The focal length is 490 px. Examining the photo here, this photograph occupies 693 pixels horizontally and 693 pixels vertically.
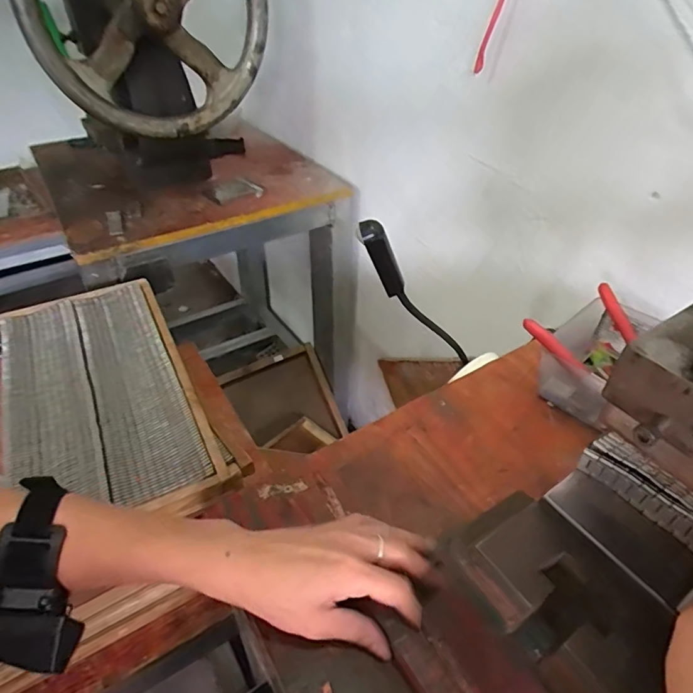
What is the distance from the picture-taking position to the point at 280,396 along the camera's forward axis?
4.173 feet

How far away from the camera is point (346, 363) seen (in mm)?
1245

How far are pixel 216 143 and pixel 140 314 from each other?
55.3 centimetres

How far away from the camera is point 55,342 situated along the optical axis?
62.3 cm

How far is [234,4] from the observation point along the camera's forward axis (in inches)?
32.07

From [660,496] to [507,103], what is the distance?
20.73 inches

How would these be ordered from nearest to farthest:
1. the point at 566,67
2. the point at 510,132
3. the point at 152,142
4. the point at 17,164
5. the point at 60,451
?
the point at 60,451 → the point at 566,67 → the point at 510,132 → the point at 152,142 → the point at 17,164

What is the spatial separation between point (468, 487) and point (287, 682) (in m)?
0.206

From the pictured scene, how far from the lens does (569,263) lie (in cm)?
63.5

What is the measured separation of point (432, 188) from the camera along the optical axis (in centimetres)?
81.8

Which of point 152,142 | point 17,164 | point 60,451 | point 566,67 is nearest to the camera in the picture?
point 60,451

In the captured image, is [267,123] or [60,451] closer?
[60,451]

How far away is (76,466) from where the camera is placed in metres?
0.475

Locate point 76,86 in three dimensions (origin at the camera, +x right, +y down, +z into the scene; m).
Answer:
(-0.438, -0.422, 0.788)

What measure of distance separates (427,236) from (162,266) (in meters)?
0.451

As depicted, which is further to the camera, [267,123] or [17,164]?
[17,164]

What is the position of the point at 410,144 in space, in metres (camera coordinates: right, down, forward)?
(0.109, -0.346, 0.832)

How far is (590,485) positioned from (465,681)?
152 mm

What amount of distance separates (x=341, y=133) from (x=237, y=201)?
0.941 feet

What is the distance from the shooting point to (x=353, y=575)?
11.94 inches

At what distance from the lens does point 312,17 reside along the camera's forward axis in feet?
2.915

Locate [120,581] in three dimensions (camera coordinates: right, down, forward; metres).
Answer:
(-0.141, 0.147, 0.304)
